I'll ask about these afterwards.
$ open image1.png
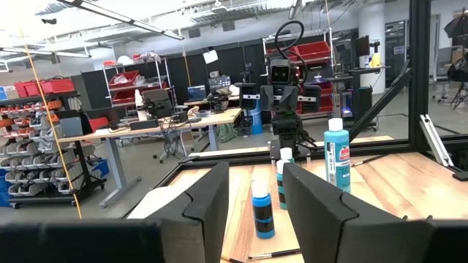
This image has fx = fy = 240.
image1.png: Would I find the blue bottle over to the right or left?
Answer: right
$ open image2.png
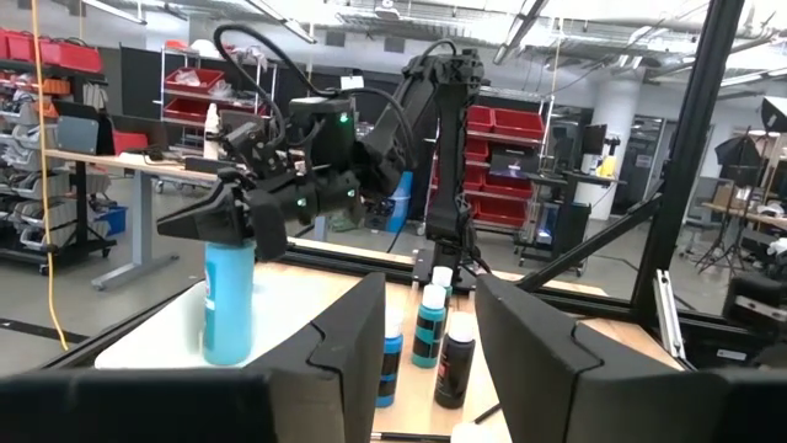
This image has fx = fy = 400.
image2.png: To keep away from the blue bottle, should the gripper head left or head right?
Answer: right
